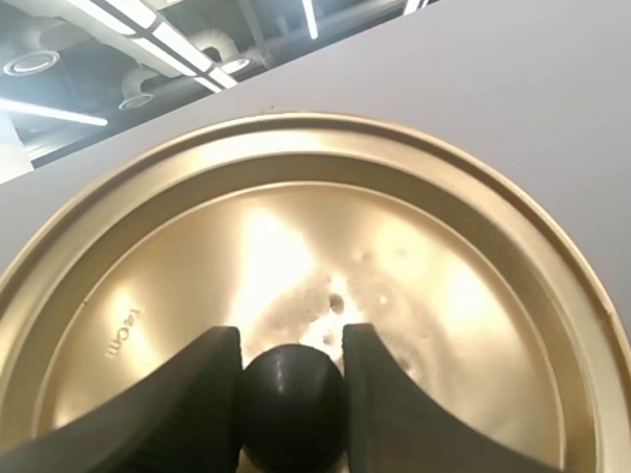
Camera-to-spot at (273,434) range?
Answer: That's 11.4cm.
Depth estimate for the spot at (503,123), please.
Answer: About 55.7cm from the camera.
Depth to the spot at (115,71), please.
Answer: Maybe 415.7cm.
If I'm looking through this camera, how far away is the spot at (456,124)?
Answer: 56.1cm from the camera.
